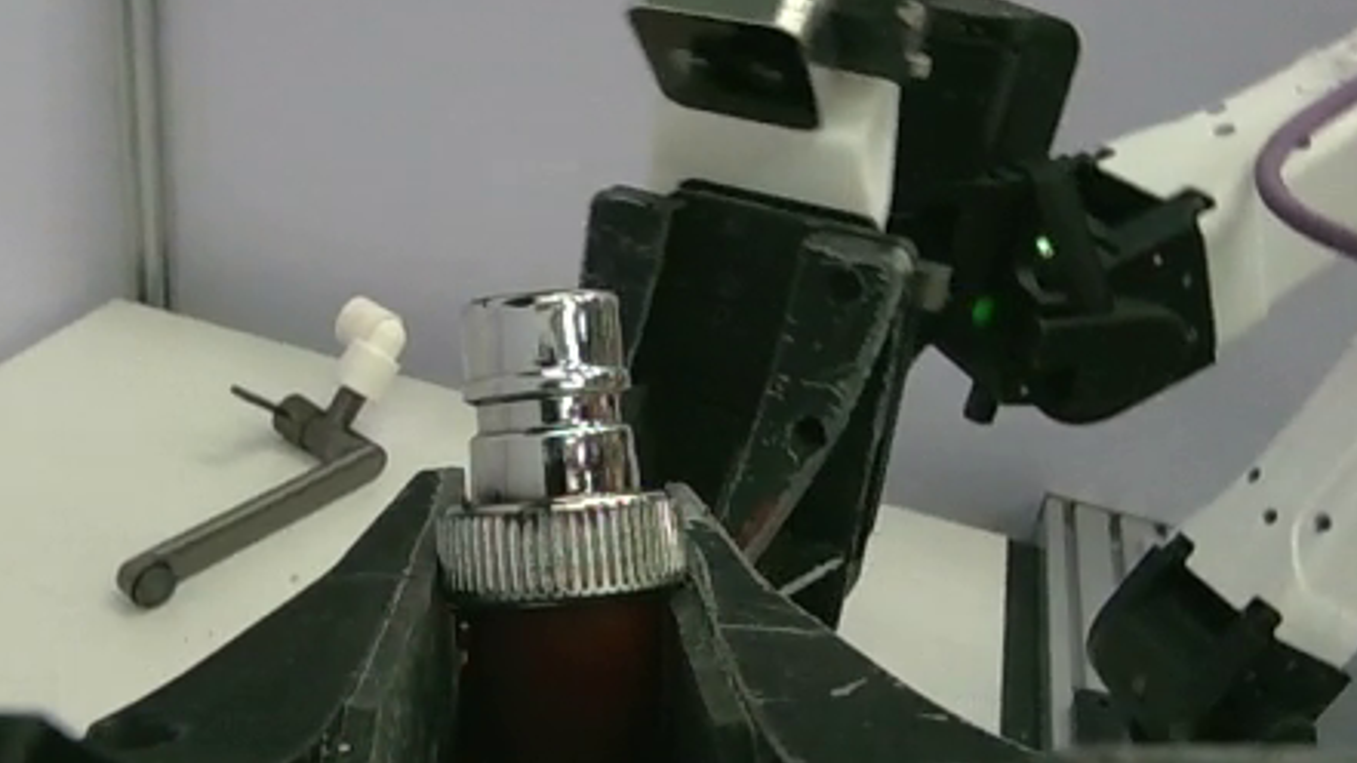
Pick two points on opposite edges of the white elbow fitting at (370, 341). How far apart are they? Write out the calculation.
Actual size ≈ 6.3 cm
Endpoints: (370, 303), (370, 398)
Apparent size = 398 - 303 = 95 px
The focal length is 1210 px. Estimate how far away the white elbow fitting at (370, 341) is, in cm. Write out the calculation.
Distance = focal length × actual size / apparent size = 1210 × 6.3 / 95 = 80.2 cm
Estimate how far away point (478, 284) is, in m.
0.919
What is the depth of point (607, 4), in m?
0.799
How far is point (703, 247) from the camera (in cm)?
27.9
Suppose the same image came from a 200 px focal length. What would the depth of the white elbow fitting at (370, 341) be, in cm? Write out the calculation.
Distance = focal length × actual size / apparent size = 200 × 6.3 / 95 = 13.3 cm
